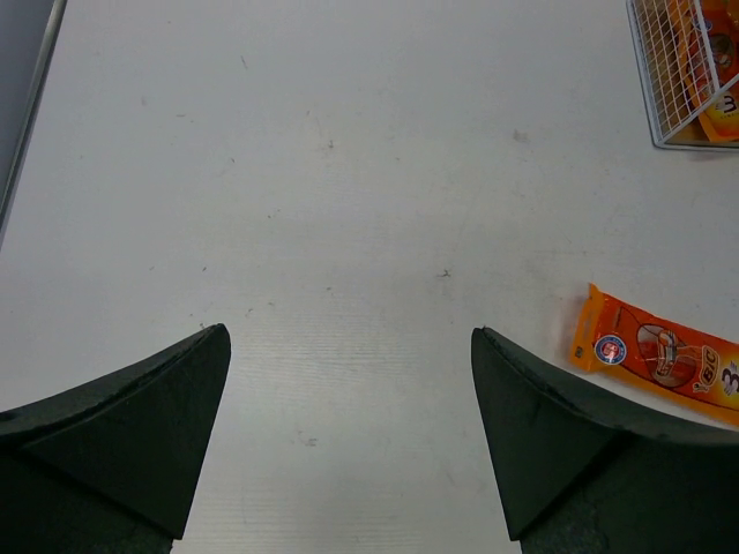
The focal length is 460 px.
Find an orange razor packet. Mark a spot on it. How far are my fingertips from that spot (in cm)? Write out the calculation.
Where the fingertips would meet: pixel (351, 334), depth: about 14.9 cm
Orange razor packet: pixel (684, 364), depth: about 38.1 cm
Ahead = object depth - fingertip depth = 38.1 - 14.9 = 23.2 cm
Right of the fingertips: about 27.4 cm
Down from the fingertips: about 5.2 cm
Total distance = sqrt(ahead^2 + right^2 + down^2) = sqrt(23.2^2 + 27.4^2 + 5.2^2) = 36.3 cm
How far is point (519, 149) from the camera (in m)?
0.458
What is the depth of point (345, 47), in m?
0.479
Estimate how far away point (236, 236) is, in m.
0.414
